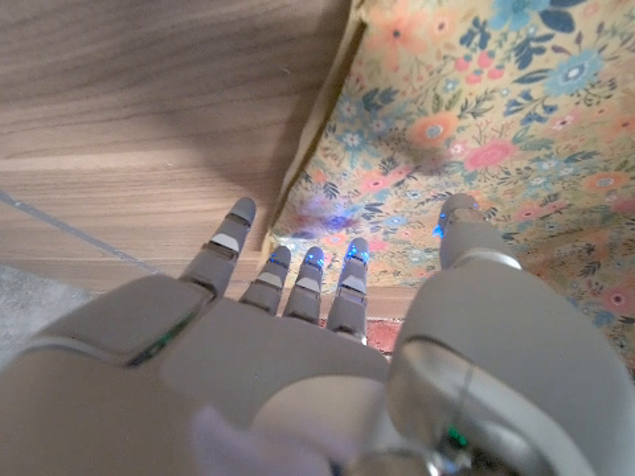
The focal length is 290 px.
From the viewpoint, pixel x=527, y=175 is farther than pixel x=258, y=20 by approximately 3 cm.
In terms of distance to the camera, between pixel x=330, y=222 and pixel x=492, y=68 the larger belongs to pixel x=330, y=222.
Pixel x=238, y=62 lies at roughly 13 cm from the camera.
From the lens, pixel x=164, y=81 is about 14 cm away.
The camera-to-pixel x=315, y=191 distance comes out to 16 cm.
